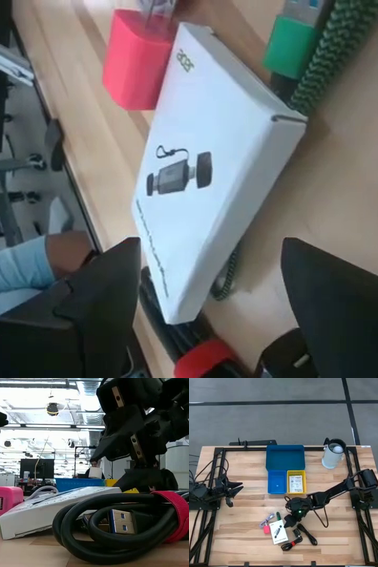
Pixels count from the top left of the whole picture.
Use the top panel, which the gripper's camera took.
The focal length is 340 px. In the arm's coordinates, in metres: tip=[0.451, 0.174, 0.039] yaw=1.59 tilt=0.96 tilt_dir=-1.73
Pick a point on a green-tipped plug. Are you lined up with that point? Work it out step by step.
Green-tipped plug: at (293, 41)
Going straight down, the gripper lands at: (302, 223)
Error right in the picture: about 0.005 m (measured parallel to the ground, though from here the point appears left of the landing spot)
Error up in the picture: about 0.065 m
Picture right, in the arm's axes = (cos(yaw), sin(yaw)) = (cos(1.59), sin(1.59)) = (-0.019, 1.000)
Picture up, in the arm's axes = (-sin(yaw), cos(yaw)) = (-1.000, -0.019)
Move = error right * picture right + error up * picture up = 0.005 * (-0.019, 1.000) + 0.065 * (-1.000, -0.019) = (-0.065, 0.004) m
Target = tip + move = (0.451, 0.174) + (-0.065, 0.004) = (0.386, 0.178) m
Distance to move = sqrt((-0.065)^2 + 0.004^2) = 0.065 m
Lined up (within 0.02 m)? 0.065 >= 0.02, so no
